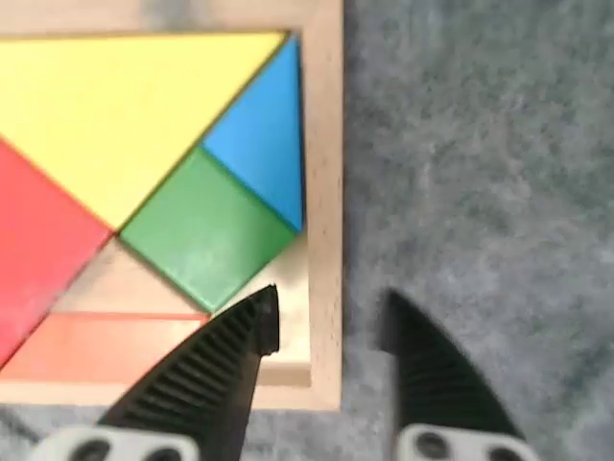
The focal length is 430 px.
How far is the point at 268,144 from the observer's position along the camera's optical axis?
0.12 metres

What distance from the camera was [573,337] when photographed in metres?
0.14

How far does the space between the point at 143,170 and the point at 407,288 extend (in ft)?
0.29

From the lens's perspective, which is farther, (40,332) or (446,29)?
(40,332)

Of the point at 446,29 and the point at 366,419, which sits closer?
the point at 446,29

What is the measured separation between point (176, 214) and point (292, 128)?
1.73 inches

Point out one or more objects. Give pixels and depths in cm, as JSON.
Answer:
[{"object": "square wooden tray", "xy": [326, 192], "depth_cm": 12.3}, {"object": "blue triangle", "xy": [263, 135], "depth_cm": 12.1}]

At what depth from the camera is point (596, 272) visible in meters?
0.13

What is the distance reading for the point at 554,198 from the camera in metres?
0.12

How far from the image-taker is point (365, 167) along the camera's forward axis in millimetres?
124

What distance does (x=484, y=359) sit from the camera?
143mm

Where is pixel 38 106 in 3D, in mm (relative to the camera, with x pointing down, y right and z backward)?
(-34, -75, -124)

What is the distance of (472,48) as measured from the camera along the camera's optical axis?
0.11m

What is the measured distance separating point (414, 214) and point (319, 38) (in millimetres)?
55

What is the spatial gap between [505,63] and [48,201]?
5.27 inches

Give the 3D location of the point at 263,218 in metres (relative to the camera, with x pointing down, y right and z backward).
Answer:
(-0.002, -0.012, -0.128)

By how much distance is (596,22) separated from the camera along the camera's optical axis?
105 mm
